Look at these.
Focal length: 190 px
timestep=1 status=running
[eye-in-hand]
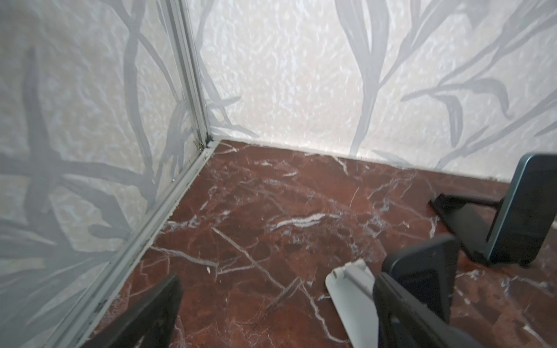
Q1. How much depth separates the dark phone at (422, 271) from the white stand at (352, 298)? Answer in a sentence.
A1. I'd say 0.10 metres.

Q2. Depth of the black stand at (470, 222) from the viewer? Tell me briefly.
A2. Looks like 0.34 metres.

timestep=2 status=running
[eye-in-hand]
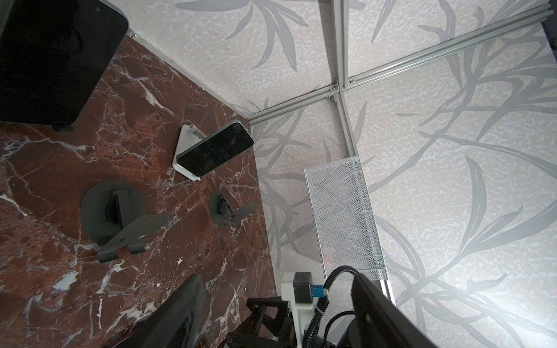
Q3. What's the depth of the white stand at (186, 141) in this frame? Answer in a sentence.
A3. It's roughly 0.43 metres from the lens.

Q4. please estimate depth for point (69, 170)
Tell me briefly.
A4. About 0.24 metres.

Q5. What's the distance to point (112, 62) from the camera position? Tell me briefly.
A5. Close to 0.32 metres.

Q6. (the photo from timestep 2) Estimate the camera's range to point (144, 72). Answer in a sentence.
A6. The depth is 0.37 metres.

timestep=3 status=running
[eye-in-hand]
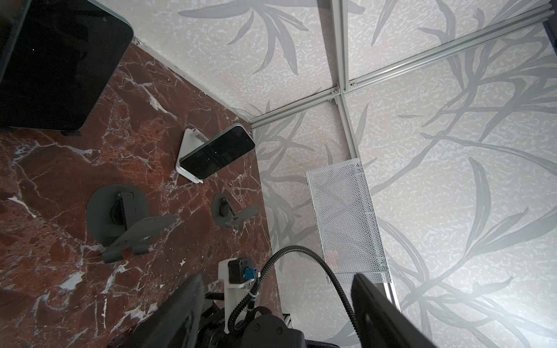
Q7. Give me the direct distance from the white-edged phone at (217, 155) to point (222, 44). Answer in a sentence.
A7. They're about 0.26 metres apart.

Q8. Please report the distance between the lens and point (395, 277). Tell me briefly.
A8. Close to 0.64 metres.

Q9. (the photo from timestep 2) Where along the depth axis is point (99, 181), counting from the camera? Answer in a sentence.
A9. I'd estimate 0.27 metres.

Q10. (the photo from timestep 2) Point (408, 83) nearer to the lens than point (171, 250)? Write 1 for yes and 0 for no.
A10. 0

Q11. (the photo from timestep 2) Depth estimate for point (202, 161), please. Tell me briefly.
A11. Estimated at 0.40 metres.

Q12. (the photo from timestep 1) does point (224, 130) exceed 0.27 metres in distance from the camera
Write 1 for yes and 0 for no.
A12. 1

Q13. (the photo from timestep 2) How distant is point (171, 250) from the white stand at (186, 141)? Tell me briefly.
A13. roughly 0.21 metres

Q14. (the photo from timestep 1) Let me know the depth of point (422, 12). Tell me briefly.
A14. Close to 0.32 metres.

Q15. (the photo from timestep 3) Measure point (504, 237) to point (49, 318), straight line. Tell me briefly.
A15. Best guess: 0.95 metres.

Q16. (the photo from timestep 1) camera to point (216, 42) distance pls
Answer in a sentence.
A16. I'd say 0.40 metres.

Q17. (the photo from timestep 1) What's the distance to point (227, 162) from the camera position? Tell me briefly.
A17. 0.43 metres from the camera.

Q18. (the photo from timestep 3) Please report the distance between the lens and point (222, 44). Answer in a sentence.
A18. It's 0.47 metres away.

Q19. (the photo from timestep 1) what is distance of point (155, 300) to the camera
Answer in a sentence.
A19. The depth is 0.08 metres.

